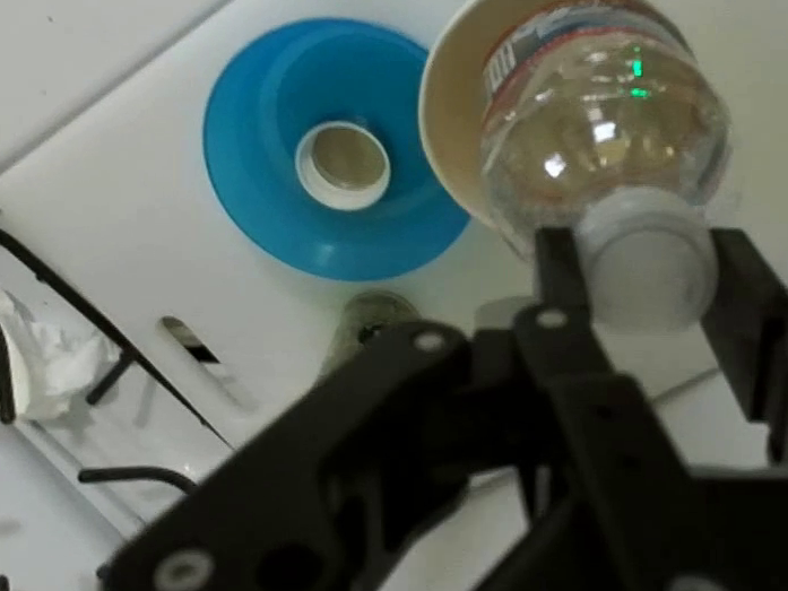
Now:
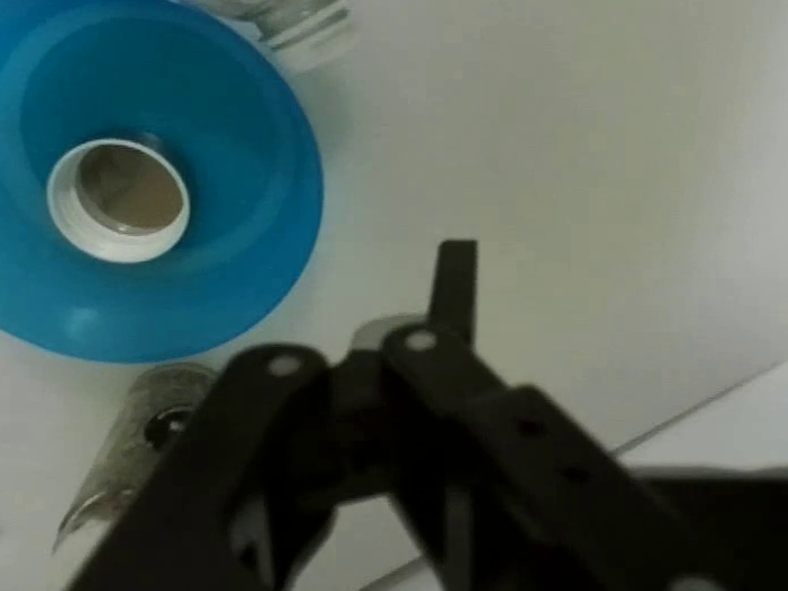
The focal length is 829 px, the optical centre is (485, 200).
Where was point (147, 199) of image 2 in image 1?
[360, 164]
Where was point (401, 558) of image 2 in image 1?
hidden
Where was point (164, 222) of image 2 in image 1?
[372, 180]
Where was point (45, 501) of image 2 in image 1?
[287, 385]
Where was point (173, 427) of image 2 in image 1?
[376, 334]
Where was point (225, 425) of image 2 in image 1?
on the gripper
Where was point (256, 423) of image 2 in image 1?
on the gripper
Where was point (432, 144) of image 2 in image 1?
hidden
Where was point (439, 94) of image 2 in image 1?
hidden
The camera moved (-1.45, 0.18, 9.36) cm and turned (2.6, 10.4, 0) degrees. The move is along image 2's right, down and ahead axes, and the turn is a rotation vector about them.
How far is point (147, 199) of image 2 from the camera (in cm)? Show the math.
Match in image 1: (360, 164)
Lens distortion: small
Corrected for the turn = (360, 164) rotated by (-2.6, -10.4, 0) degrees = (200, 201)
Shift in x = 200 - 147 = 53 px
Pixels from centre = 200 - 485 = -285 px
Depth = (focal length · move right - pixels from centre · move ahead) / shift = (829 · (-1.45) - (-285) · 9.36) / 53 = (-1202.05 - (-2667.6)) / 53 = 1465.55 / 53 = 27.7 cm
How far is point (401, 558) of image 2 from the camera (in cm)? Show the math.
Match in image 1: hidden, so can't triangulate
Depth ≈ 36.2 cm
